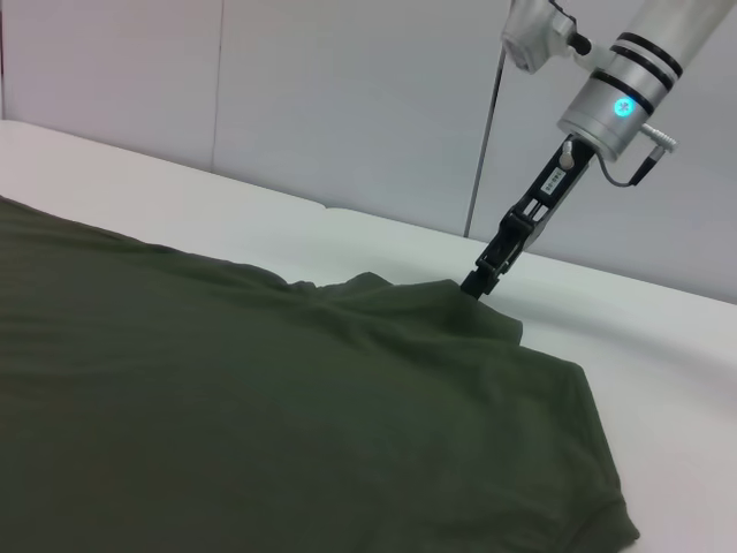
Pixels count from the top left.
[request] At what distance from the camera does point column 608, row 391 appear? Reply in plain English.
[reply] Roughly 51.8 cm from the viewpoint.
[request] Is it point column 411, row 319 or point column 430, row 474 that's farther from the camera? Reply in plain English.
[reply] Point column 411, row 319 lies farther out.
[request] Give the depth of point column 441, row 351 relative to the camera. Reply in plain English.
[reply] Looks like 51.8 cm.
